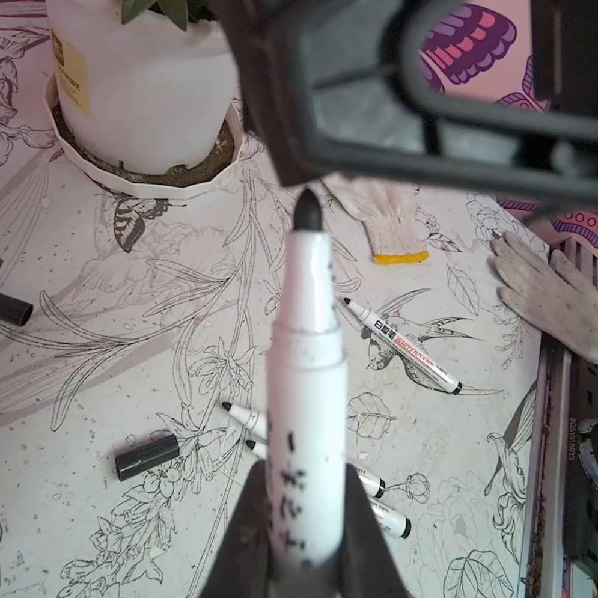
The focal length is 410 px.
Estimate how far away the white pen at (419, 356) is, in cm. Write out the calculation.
Physical span: about 12.7 cm
Opposite edges: (345, 298), (460, 389)
Span in pixels = sqrt((460 - 345)^2 + (389 - 298)^2) = 147 px
Distance from the camera = focal length * physical span / span in pixels = 410 * 12.7 / 147 = 35.4 cm
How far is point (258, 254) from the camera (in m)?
0.354
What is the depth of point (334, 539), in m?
0.067
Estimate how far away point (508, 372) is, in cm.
40.9
